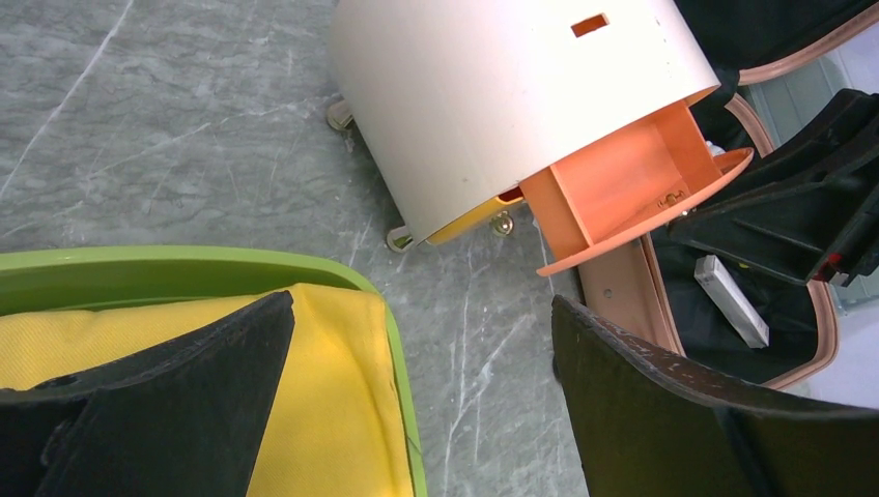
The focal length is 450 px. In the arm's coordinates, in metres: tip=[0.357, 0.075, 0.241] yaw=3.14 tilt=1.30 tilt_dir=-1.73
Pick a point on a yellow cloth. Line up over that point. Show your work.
Yellow cloth: at (334, 440)
Where the gripper would land: (304, 355)
Error right in the image: about 0.022 m
Error up in the image: about -0.048 m
Image right, in the arm's axes = (cos(yaw), sin(yaw)) = (cos(3.14), sin(3.14)) = (-1.000, 0.002)
Image up, in the arm's axes = (-sin(yaw), cos(yaw)) = (-0.002, -1.000)
Move = error right * image right + error up * image up = 0.022 * (-1.000, 0.002) + (-0.048) * (-0.002, -1.000) = (-0.022, 0.048) m
New position = tip + move = (0.357, 0.075) + (-0.022, 0.048) = (0.335, 0.123) m
Distance to move = sqrt((-0.022)^2 + 0.048^2) = 0.053 m
Lined up before moving (within 0.02 m)? 0.053 >= 0.02, so no
